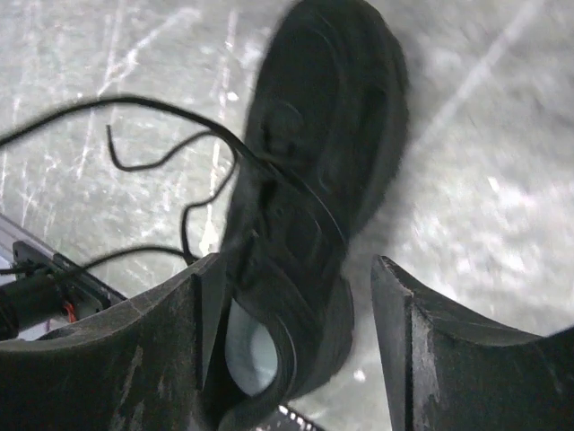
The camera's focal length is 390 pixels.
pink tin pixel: no pink tin in this image
